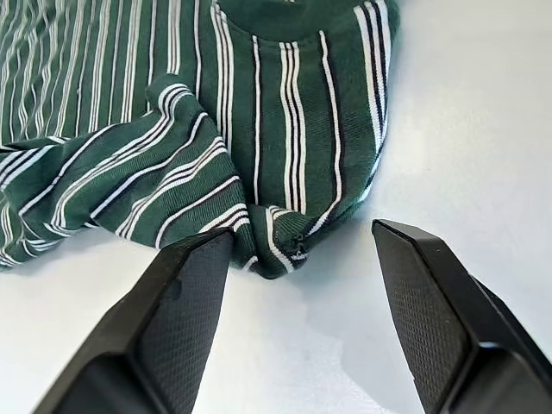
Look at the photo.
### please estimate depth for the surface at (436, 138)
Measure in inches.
4.6

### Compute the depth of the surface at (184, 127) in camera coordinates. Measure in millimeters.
147

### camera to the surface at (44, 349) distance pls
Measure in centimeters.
20.1

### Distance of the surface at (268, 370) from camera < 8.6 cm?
no

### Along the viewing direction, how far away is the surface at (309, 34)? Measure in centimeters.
13.2

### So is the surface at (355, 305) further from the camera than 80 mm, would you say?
yes

